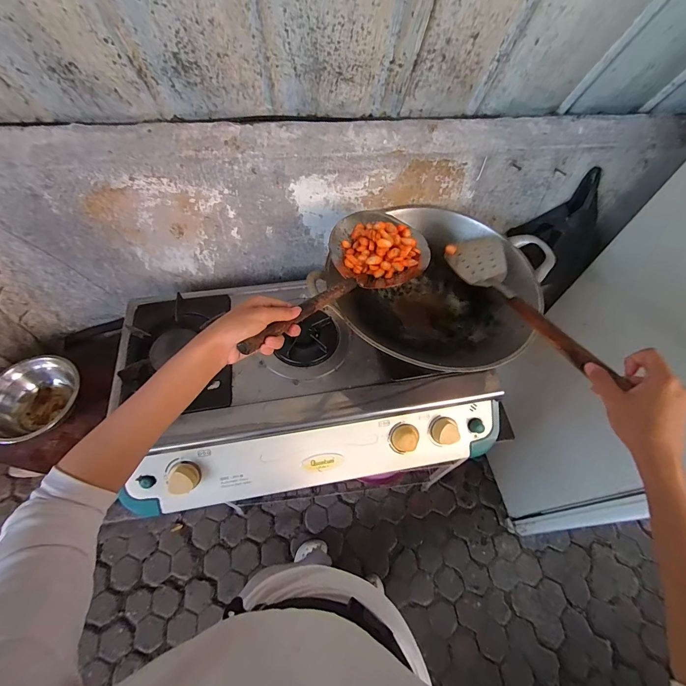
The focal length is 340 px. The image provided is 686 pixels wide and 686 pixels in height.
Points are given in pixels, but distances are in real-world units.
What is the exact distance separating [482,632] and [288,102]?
165.4 cm

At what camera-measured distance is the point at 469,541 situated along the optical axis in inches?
52.59

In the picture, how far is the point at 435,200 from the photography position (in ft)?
2.39

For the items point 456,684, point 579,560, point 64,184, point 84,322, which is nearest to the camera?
point 64,184

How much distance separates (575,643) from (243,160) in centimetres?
177.6

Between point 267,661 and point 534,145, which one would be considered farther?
point 534,145

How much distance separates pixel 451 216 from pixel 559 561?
142.7 cm

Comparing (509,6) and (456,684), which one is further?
(456,684)

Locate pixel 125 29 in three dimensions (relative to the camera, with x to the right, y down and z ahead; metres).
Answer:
(-0.300, -0.432, 0.474)

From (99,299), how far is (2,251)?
0.18m

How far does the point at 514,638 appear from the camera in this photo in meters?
1.19

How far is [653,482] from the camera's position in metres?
0.31

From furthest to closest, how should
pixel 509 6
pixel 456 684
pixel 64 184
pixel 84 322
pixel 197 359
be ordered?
pixel 456 684 > pixel 84 322 > pixel 64 184 > pixel 509 6 > pixel 197 359

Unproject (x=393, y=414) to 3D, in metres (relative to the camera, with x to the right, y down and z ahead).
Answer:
(0.097, 0.137, 0.654)

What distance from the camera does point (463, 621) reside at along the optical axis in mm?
1198

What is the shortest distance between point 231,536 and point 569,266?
140.7 centimetres

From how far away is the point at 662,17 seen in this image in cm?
55.1

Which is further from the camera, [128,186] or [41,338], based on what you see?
[41,338]

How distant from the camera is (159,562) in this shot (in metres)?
1.22

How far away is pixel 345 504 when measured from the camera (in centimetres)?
135.4

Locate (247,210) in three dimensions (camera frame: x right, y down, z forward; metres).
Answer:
(-0.188, -0.261, 0.675)

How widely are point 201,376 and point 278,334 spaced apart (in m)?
0.09

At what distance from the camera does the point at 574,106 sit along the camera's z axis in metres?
0.72
